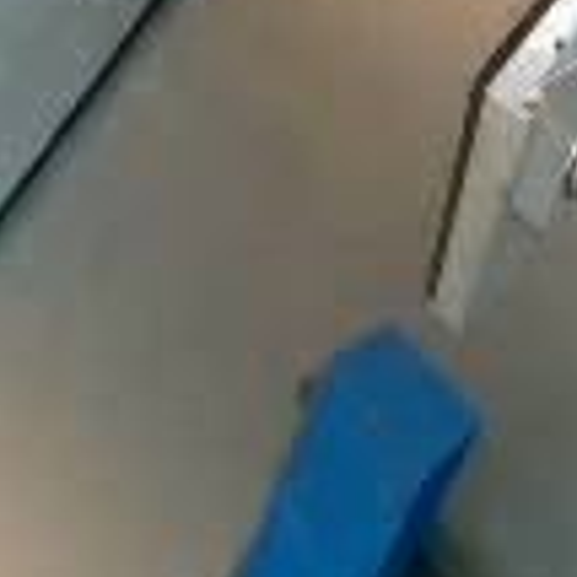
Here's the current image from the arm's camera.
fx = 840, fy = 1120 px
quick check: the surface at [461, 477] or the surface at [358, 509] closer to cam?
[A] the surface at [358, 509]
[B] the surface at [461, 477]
A
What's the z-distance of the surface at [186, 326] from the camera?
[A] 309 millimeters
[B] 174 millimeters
A
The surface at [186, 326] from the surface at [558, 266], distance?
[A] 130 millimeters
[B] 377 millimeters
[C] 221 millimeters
A
